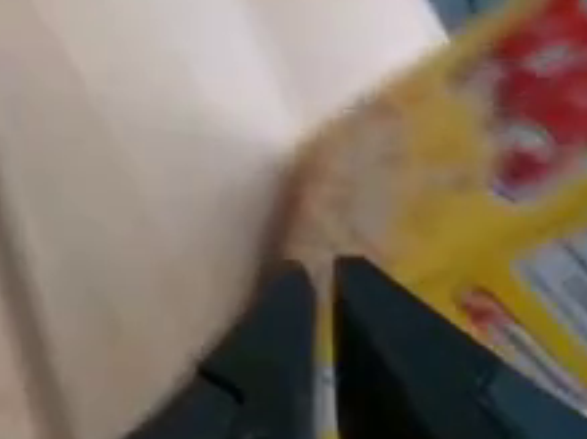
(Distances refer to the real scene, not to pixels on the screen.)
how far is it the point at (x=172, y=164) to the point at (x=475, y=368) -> 124 millimeters
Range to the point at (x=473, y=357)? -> 78 millimeters
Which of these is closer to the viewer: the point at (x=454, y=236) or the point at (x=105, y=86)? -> The point at (x=454, y=236)
